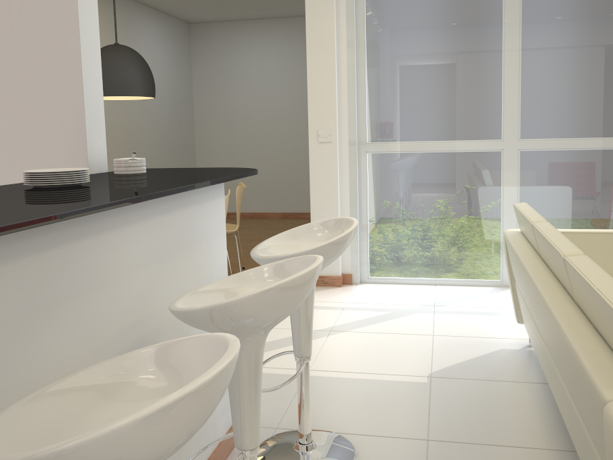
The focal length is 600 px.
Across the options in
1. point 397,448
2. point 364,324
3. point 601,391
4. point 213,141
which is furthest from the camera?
point 213,141

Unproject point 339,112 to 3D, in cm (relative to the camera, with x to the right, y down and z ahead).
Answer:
(29, -103, 523)

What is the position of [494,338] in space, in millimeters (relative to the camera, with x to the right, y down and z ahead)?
(1239, 712, 3961)

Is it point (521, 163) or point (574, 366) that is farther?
point (521, 163)

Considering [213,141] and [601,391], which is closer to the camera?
[601,391]

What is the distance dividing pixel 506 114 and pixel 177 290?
12.3 ft

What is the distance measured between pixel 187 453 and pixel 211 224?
2.82 ft

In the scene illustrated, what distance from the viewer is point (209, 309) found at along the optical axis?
1.53 m

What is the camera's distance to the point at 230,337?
1098 mm

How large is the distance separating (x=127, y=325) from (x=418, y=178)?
3.82 meters

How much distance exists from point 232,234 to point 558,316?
407 cm

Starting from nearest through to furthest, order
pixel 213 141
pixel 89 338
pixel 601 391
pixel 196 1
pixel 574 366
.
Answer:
1. pixel 601 391
2. pixel 89 338
3. pixel 574 366
4. pixel 196 1
5. pixel 213 141

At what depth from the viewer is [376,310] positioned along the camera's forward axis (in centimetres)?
465

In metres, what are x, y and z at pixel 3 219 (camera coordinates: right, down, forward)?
(-0.61, -0.02, 1.22)

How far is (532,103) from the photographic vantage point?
194 inches

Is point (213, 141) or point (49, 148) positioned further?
point (213, 141)

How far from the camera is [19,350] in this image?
1.35 metres

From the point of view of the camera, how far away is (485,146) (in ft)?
16.6

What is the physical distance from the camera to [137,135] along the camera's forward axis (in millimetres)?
8074

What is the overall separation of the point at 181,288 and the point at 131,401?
3.47 ft

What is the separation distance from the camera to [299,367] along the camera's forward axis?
8.22 feet

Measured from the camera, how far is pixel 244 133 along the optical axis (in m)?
9.71

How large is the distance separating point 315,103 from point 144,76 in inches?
57.2
